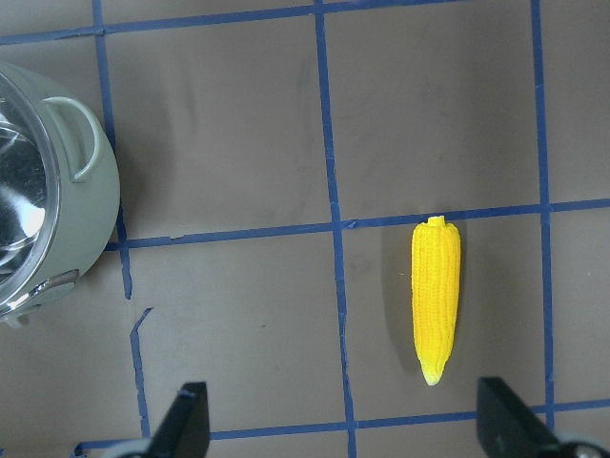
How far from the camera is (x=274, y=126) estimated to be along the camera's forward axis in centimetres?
49.0

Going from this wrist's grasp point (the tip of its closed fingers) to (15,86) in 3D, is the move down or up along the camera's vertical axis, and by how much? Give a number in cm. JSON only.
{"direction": "up", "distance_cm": 17.4}

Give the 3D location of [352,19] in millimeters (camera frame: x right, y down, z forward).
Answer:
(50, -229, 479)

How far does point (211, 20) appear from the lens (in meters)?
0.48

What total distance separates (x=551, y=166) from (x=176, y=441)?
50.4 cm

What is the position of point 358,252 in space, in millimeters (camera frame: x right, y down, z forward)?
(60, 25, 503)

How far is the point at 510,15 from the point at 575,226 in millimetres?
244

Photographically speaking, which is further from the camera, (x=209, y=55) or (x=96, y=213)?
(x=209, y=55)

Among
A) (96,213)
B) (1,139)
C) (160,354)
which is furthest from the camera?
(160,354)

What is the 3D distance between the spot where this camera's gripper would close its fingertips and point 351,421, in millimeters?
400

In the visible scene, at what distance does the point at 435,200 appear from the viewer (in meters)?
0.50

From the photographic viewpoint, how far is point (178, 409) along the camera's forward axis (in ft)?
0.41

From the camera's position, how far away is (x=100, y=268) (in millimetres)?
506

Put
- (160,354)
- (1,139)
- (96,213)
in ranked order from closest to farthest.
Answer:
(96,213) < (1,139) < (160,354)

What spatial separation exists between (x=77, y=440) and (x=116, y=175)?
0.33m

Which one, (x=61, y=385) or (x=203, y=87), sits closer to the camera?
(x=203, y=87)

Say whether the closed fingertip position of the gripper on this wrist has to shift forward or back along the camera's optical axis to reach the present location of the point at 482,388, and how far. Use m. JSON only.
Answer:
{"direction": "back", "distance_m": 0.020}

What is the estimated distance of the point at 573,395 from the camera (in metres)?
0.52

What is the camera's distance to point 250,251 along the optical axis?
0.50 meters

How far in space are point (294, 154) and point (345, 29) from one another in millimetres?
145

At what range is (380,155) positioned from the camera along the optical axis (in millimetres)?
492

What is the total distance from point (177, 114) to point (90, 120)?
0.13 metres

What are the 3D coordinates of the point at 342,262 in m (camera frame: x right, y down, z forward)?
(0.041, 0.037, 0.504)

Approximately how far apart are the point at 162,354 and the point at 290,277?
17.5 cm

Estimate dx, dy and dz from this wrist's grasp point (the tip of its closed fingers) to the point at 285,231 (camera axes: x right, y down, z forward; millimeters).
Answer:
(-36, -57, 341)

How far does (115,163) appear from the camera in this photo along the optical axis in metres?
0.46

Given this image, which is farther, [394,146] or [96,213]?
[394,146]
